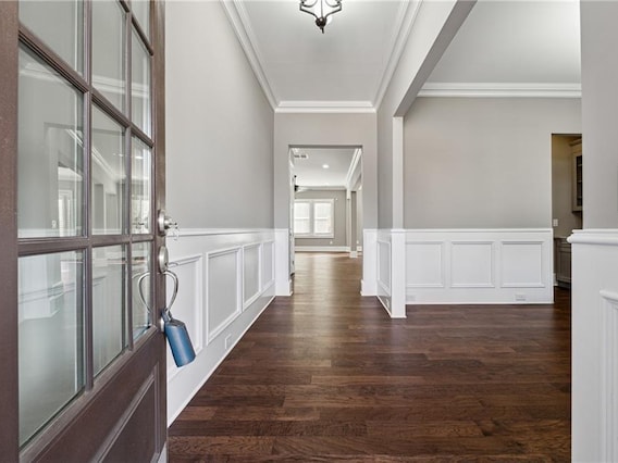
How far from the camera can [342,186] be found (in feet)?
38.0

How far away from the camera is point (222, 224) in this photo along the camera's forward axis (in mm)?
2153

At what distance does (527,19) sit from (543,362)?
2.64 metres

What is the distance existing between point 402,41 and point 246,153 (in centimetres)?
164

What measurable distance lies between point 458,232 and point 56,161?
3.69 metres

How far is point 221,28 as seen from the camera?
85.6 inches

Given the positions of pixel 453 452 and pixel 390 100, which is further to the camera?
pixel 390 100

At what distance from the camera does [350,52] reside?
2.91 meters

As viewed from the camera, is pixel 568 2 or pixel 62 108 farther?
pixel 568 2

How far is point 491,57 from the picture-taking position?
2.94m

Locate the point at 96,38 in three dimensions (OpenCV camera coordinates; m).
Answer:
(-0.46, -0.42, 0.69)

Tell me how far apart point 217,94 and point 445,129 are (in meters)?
2.71

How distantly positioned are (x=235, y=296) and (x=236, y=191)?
0.83 m

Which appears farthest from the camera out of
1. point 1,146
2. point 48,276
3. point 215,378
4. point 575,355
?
point 215,378

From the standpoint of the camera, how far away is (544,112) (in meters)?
3.52

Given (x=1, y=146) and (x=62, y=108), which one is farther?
(x=62, y=108)

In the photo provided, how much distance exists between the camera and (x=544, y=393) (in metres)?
1.64

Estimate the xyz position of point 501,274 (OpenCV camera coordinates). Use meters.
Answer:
(2.26, 0.50, 3.52)

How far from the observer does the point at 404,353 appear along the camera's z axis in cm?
218

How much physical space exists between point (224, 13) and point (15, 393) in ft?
8.38

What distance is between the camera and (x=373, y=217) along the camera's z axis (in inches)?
163

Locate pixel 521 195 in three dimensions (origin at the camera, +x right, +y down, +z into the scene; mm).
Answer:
(2513, -430, 3524)

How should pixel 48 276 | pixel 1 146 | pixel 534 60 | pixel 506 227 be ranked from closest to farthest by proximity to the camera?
pixel 1 146
pixel 48 276
pixel 534 60
pixel 506 227
